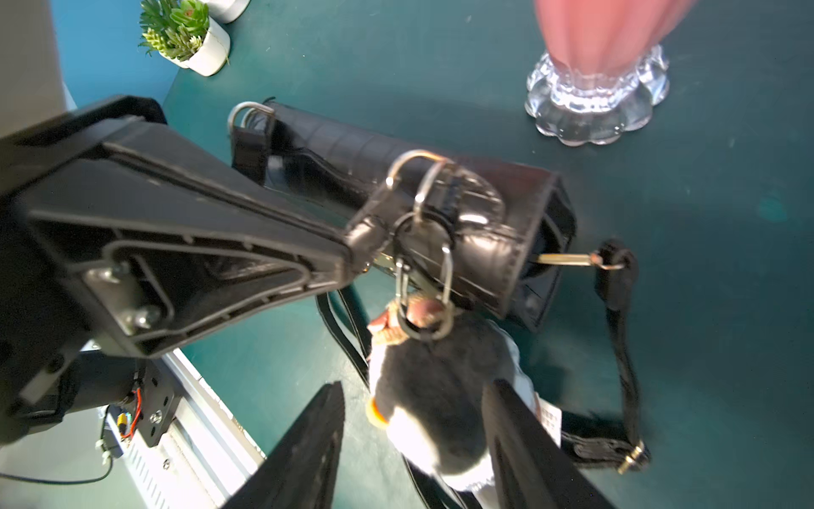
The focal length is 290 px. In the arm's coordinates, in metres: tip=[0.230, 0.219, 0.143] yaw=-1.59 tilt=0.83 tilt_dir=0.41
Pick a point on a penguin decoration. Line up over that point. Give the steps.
Penguin decoration: at (436, 384)
Spot straight below the gripper: (441, 399)
Error right in the picture ~ -0.002 m
Error up in the picture ~ 0.006 m
Picture right, in the arm's axes = (cos(yaw), sin(yaw)) = (cos(-1.59), sin(-1.59)) = (-0.019, -1.000)
Picture up, in the arm's axes = (-sin(yaw), cos(yaw)) = (1.000, -0.019)
Move = error right * picture right + error up * picture up = -0.002 * (-0.019, -1.000) + 0.006 * (1.000, -0.019) = (0.006, 0.002) m
Goal = tip + move = (0.230, 0.219) + (0.006, 0.002) = (0.236, 0.221) m
Length of the move = sqrt(0.006**2 + 0.002**2) = 0.006 m
Lined up before the move (within 0.02 m)? 0.006 < 0.02, so yes
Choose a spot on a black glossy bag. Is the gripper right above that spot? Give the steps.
Black glossy bag: at (352, 145)
Spot straight below the gripper: (441, 399)
Error right in the picture ~ -0.042 m
Error up in the picture ~ 0.113 m
Picture right, in the arm's axes = (cos(yaw), sin(yaw)) = (cos(-1.59), sin(-1.59)) = (-0.019, -1.000)
Picture up, in the arm's axes = (-sin(yaw), cos(yaw)) = (1.000, -0.019)
Move = error right * picture right + error up * picture up = -0.042 * (-0.019, -1.000) + 0.113 * (1.000, -0.019) = (0.114, 0.040) m
Goal = tip + move = (0.230, 0.219) + (0.114, 0.040) = (0.344, 0.259) m
Length of the move = sqrt(0.114**2 + 0.040**2) = 0.121 m
Lined up (within 0.02 m)? 0.121 >= 0.02, so no
